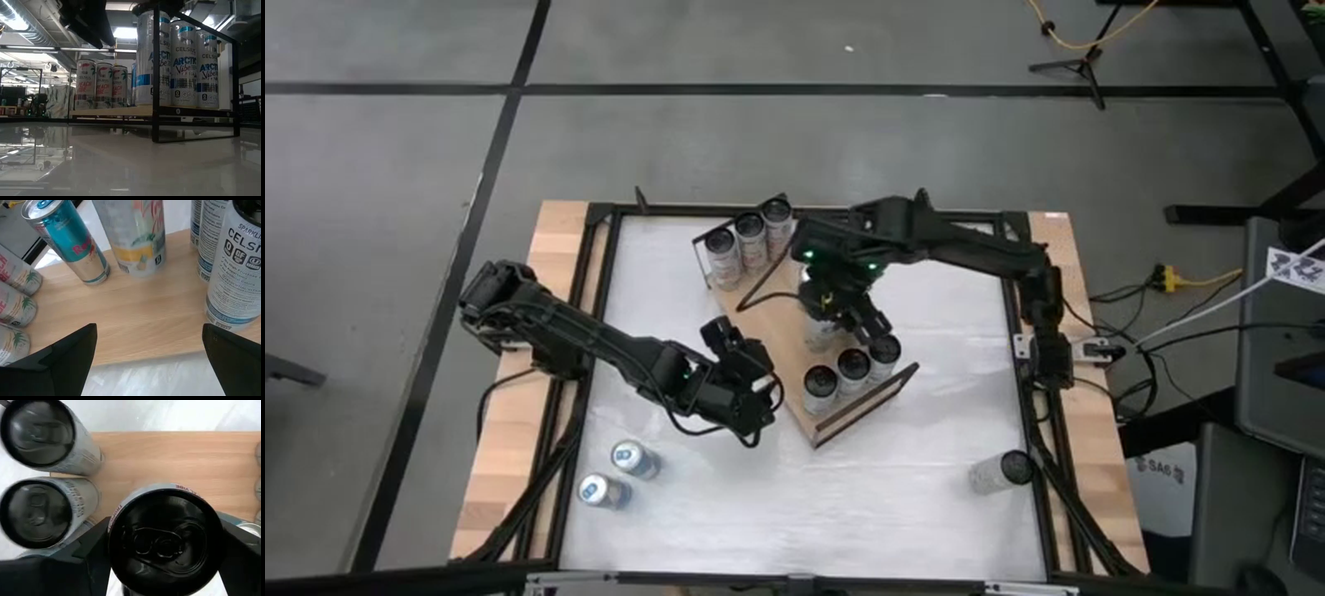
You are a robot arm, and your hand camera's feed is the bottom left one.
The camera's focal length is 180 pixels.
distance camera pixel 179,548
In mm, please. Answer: 81 mm
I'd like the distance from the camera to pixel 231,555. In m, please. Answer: 0.06 m
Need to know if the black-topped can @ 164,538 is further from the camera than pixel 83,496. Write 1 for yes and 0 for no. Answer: 0
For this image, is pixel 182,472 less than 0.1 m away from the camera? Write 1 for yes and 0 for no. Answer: 0
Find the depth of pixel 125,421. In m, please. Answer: 0.33 m
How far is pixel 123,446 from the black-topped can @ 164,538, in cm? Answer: 23 cm
